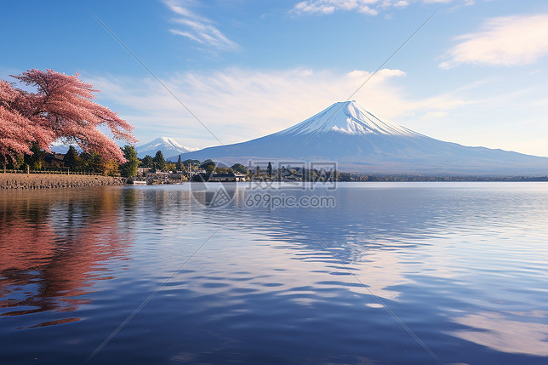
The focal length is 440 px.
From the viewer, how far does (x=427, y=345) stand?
6.19 metres

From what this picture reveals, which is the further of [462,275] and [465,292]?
[462,275]

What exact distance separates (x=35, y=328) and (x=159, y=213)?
24.9m

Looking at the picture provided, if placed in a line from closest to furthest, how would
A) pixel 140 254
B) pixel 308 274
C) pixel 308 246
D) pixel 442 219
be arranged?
pixel 308 274 → pixel 140 254 → pixel 308 246 → pixel 442 219

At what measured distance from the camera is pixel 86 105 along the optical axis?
33.7 m

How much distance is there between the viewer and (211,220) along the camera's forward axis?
2610 cm

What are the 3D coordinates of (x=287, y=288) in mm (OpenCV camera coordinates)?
(284, 2328, 9637)

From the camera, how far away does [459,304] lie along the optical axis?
8619mm

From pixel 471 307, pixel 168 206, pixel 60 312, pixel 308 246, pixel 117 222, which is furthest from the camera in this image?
pixel 168 206

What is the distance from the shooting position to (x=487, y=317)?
775 centimetres

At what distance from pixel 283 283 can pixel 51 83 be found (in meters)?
29.8

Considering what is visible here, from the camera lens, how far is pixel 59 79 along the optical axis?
32.5m

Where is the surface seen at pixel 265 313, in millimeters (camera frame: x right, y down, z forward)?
(-142, 2258, 7579)

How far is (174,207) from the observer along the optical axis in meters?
38.2

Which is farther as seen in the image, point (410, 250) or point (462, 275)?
point (410, 250)

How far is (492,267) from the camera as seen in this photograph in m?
12.8

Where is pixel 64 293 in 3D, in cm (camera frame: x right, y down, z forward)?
(-404, 213, 839)

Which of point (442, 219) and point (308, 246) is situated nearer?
point (308, 246)

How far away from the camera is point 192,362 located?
5.18 m

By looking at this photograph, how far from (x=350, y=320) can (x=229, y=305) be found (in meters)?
2.20

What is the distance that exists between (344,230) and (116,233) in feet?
35.9

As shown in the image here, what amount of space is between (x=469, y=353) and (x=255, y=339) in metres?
2.86

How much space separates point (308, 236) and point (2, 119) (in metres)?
21.3
